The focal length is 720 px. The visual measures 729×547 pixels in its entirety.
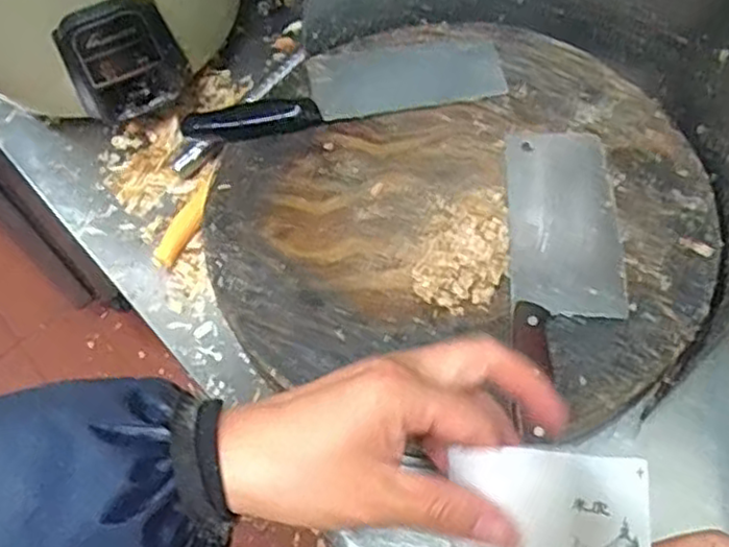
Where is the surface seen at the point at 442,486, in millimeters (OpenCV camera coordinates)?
(28, 77, 261)

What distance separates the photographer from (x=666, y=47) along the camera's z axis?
67.5 cm

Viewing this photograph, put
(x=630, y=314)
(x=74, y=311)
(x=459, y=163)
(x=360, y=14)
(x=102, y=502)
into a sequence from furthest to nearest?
(x=74, y=311), (x=360, y=14), (x=459, y=163), (x=630, y=314), (x=102, y=502)

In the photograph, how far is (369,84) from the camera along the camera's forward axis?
0.693 metres

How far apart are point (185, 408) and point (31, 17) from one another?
0.560 metres

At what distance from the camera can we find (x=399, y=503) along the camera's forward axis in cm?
26.2

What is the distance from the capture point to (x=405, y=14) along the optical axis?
2.448ft

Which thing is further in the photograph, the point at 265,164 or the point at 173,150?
the point at 173,150

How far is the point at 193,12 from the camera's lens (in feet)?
2.425

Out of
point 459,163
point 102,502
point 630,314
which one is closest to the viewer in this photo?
point 102,502

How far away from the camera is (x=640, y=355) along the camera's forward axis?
0.538 metres

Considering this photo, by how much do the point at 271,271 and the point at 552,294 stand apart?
0.762ft

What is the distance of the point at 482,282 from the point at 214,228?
9.47 inches

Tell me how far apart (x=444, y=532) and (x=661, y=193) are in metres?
0.448

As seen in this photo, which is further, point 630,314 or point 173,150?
point 173,150

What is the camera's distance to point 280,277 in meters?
0.610

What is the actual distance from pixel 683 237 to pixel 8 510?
1.728 ft

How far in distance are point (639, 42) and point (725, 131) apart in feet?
0.464

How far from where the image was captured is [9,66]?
732 millimetres

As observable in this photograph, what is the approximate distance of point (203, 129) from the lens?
2.236 feet

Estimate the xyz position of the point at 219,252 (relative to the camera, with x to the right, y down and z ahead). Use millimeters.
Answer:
(-126, -19, 625)

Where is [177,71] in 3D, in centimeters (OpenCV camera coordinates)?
(-19.0, -20.5, 73.2)

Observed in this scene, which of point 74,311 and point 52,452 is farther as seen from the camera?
point 74,311
